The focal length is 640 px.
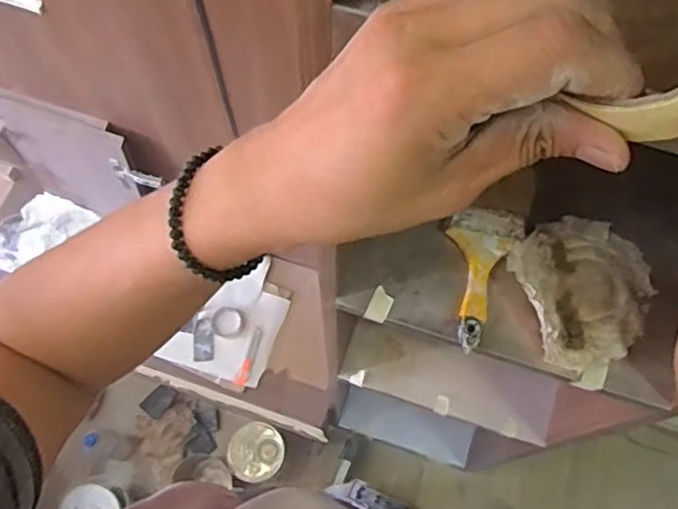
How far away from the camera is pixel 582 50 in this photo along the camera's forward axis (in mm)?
188

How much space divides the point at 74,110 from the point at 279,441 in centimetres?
99.4

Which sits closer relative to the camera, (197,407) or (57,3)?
(57,3)

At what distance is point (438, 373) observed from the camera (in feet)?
4.193

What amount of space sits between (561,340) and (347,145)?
590 millimetres

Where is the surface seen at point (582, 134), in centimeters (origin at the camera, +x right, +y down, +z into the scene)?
(8.2, -4.0, 21.5)

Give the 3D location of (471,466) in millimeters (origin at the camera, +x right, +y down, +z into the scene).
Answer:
(402, 643, 1918)

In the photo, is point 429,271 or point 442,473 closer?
point 429,271

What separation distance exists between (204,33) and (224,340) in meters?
0.912

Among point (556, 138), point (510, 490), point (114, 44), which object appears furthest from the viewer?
point (510, 490)

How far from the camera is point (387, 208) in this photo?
227mm

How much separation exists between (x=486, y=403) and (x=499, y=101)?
1.125 metres

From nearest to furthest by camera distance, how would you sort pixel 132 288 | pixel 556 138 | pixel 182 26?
pixel 556 138
pixel 132 288
pixel 182 26

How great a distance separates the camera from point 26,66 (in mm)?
1253

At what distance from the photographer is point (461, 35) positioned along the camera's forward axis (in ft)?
0.646

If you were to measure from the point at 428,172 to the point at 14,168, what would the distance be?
1834 millimetres

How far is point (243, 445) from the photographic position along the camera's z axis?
70.79 inches

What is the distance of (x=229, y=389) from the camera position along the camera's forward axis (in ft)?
5.285

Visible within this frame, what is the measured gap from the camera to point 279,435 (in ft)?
5.749

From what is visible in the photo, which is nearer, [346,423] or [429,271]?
[429,271]

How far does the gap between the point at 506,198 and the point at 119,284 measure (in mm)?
593

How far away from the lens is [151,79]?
1109 mm

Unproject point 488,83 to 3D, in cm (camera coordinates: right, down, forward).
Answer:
(4.5, -5.1, 19.0)
